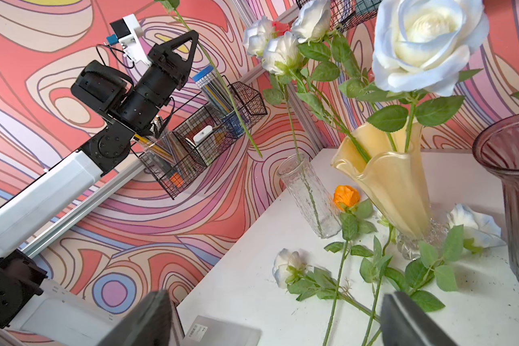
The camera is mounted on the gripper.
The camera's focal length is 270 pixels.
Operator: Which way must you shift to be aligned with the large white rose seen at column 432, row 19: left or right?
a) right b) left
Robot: a
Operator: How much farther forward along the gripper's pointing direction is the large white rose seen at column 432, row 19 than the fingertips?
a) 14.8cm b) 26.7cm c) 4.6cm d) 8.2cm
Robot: a
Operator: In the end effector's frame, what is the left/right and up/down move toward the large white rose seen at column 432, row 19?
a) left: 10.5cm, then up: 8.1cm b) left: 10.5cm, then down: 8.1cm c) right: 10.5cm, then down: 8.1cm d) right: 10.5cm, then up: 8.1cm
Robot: d
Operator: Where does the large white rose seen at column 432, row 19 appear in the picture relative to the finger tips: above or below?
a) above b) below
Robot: a
